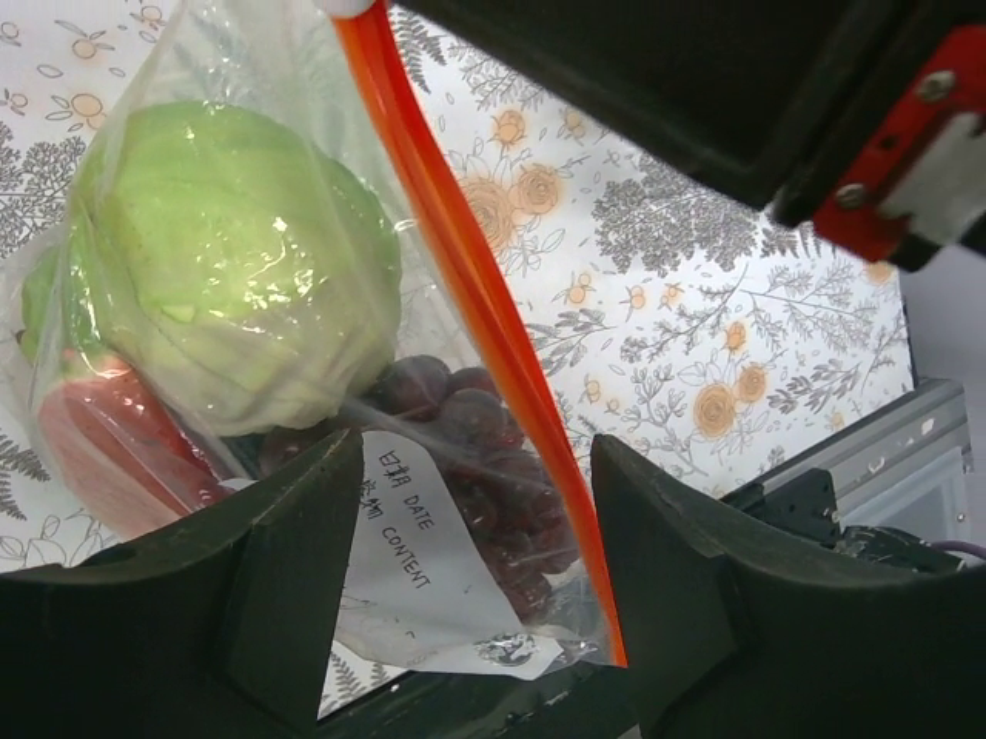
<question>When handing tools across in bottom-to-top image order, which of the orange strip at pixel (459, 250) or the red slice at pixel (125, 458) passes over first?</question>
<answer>the red slice</answer>
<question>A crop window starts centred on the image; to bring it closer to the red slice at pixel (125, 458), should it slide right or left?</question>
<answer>left</answer>
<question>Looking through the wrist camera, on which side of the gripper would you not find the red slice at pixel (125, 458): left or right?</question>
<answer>right</answer>
